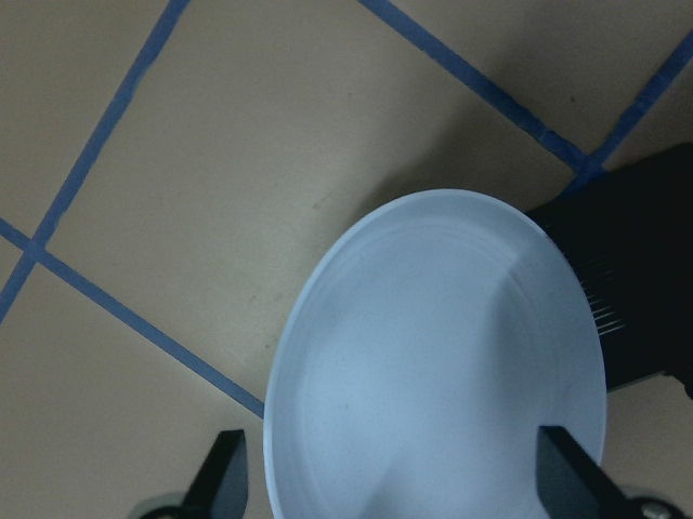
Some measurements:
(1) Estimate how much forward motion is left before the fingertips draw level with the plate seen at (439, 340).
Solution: 11.8 cm
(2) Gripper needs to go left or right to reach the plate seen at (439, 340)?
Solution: Right
